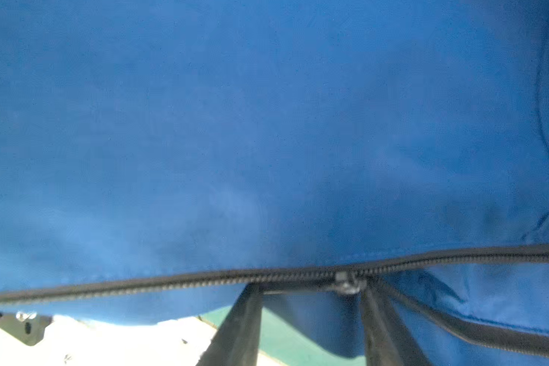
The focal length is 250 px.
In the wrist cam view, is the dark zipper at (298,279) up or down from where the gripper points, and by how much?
0.2 centimeters up.
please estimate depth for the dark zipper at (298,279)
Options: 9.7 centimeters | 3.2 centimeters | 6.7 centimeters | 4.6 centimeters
9.7 centimeters
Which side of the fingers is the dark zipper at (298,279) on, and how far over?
0.2 centimeters to the left.
